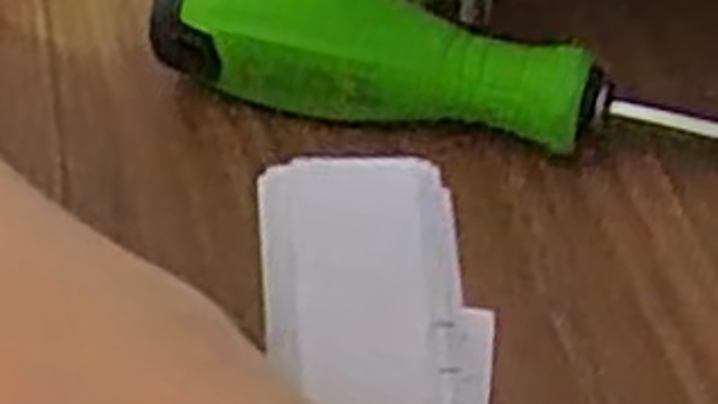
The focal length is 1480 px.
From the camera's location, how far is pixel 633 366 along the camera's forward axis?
0.885 ft

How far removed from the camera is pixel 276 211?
189 millimetres

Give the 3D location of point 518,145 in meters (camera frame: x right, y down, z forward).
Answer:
(0.034, -0.012, 0.313)

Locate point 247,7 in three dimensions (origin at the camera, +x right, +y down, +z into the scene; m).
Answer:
(-0.023, -0.040, 0.307)

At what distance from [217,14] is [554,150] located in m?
0.075

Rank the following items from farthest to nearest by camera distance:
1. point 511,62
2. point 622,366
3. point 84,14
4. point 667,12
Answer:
1. point 667,12
2. point 84,14
3. point 511,62
4. point 622,366

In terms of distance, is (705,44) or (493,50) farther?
(705,44)

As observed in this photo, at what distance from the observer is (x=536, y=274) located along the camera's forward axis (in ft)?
0.945

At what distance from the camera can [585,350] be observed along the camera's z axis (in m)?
0.274

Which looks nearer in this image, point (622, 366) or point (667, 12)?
point (622, 366)

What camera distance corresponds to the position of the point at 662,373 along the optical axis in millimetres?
267

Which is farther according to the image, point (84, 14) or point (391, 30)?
point (84, 14)

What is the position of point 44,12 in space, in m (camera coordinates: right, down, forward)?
(-0.077, -0.047, 0.366)

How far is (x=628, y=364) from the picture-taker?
270mm

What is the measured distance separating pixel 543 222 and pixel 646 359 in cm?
4.0

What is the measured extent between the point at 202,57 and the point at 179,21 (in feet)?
0.034

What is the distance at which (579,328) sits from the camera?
0.279 m

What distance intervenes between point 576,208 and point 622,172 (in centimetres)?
1.4

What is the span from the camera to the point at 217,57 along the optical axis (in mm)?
315

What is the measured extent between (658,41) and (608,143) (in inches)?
4.09

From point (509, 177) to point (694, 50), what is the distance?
0.395 ft

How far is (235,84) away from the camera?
319 millimetres

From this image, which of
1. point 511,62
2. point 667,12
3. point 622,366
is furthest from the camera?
point 667,12
